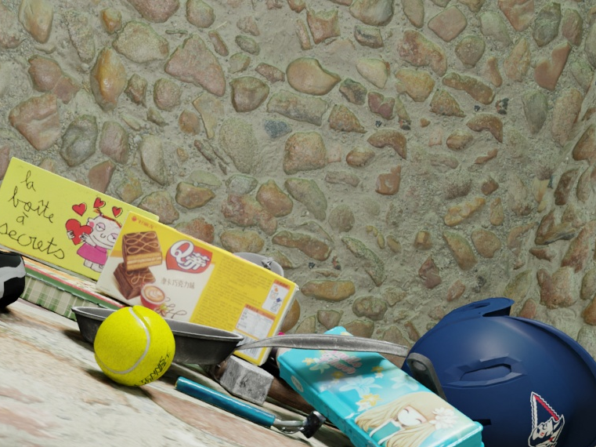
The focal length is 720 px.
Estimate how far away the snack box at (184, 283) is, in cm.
89.8
